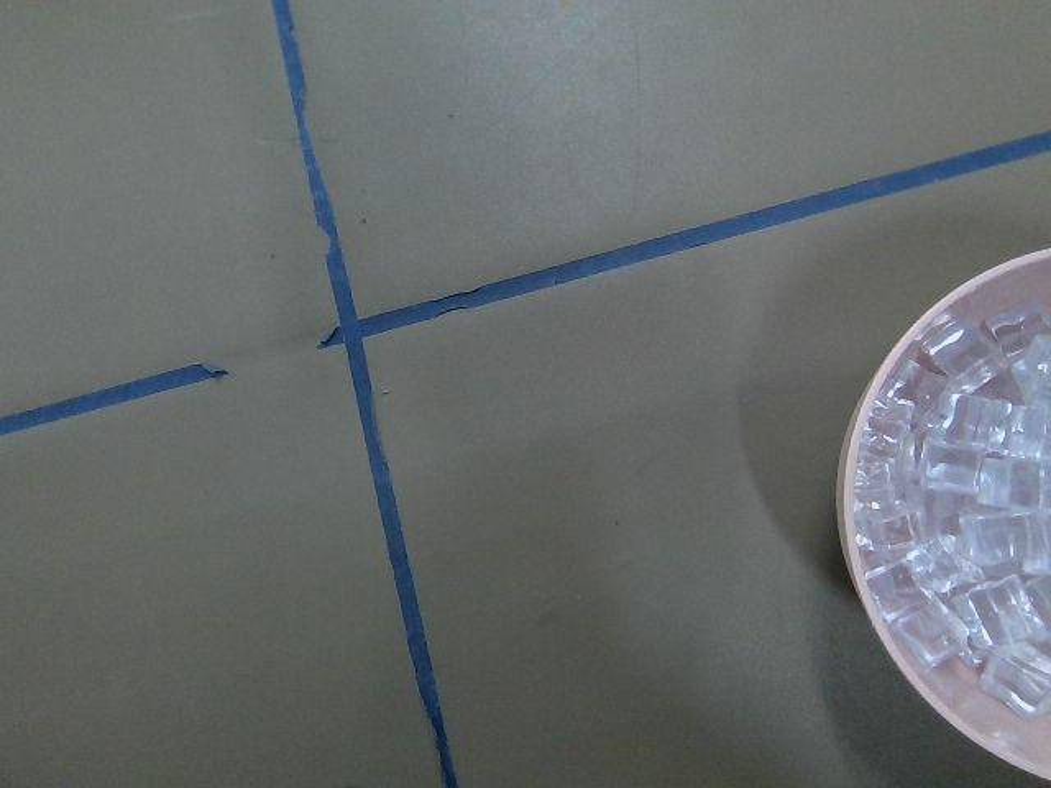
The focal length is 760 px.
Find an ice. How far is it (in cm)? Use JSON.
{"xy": [958, 345], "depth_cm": 33.1}
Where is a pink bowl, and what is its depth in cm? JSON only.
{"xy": [1020, 739], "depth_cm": 29.3}
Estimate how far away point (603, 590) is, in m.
0.387
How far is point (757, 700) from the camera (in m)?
0.374
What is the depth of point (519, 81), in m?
0.412
